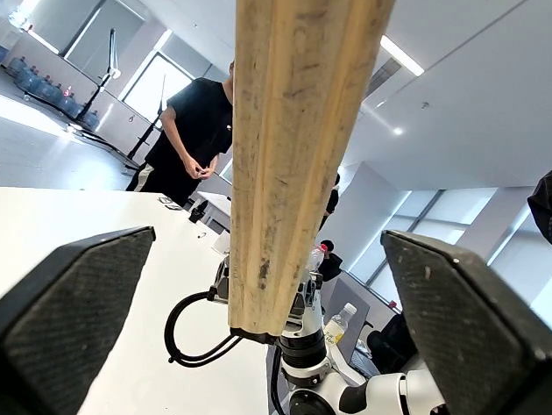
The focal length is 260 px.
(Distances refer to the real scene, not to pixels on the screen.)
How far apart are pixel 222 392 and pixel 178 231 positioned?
0.732m

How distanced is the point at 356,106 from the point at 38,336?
0.089 metres

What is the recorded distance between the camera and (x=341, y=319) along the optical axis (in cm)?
93.2

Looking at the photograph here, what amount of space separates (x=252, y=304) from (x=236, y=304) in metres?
0.011

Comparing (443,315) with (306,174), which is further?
(306,174)

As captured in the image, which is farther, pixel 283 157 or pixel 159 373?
pixel 159 373

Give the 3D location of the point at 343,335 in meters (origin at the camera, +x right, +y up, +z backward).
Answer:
(0.249, -0.476, -0.963)

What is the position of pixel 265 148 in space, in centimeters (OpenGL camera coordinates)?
(-0.3, 1.8, -8.4)

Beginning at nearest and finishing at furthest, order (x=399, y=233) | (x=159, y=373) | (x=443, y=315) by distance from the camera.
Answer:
(x=443, y=315) < (x=399, y=233) < (x=159, y=373)

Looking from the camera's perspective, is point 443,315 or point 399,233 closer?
point 443,315

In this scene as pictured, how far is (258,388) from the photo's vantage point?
1.649ft

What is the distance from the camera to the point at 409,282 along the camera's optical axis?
7.9cm

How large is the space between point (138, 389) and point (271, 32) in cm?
44.2

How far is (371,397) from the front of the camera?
30.0 cm

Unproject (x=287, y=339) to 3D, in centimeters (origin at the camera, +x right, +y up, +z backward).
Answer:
(1.5, -17.0, -33.3)

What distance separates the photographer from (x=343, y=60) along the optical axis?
0.071 metres

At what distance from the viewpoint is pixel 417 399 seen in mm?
270

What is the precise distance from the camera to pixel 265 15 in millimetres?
66

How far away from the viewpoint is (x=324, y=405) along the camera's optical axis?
1.054 ft

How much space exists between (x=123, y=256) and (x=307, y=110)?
6.7 centimetres

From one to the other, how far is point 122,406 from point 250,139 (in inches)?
15.45

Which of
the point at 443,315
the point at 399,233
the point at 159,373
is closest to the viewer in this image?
the point at 443,315

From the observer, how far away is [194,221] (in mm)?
1339
